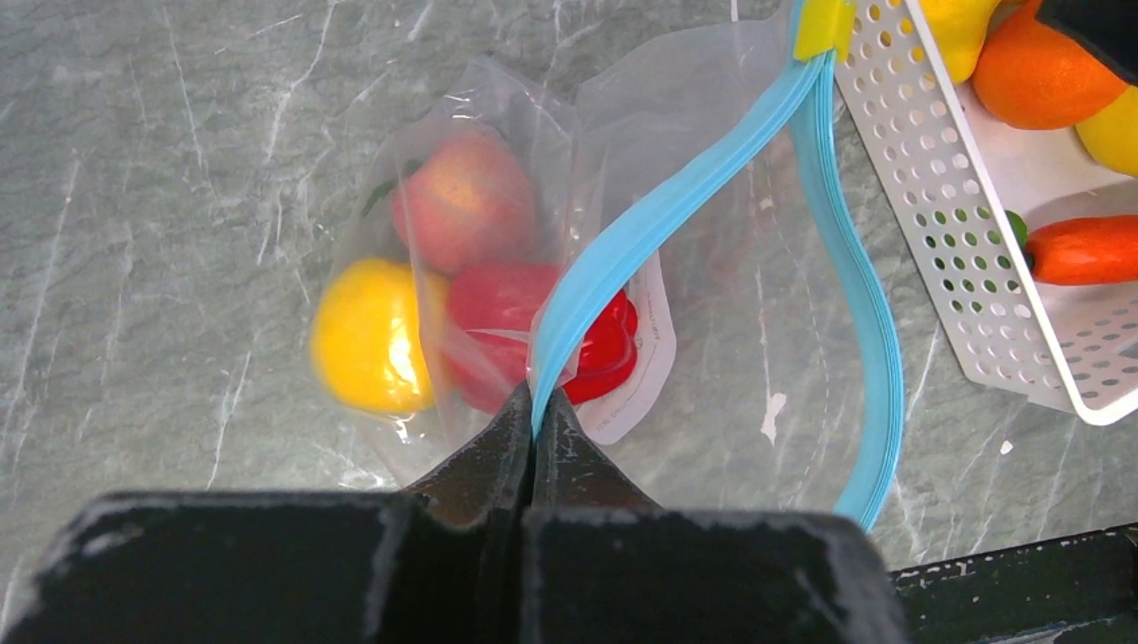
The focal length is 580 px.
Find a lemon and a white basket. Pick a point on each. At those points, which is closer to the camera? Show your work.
Lemon: pixel (365, 348), depth ~ 25.9 cm
White basket: pixel (1017, 322), depth ~ 31.3 cm
Comparison: 25.9 < 31.3
Closer to the camera: lemon
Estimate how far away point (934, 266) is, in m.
0.35
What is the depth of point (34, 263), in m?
0.30
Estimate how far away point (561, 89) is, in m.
0.34
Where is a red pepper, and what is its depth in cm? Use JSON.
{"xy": [499, 291], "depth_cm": 27.0}
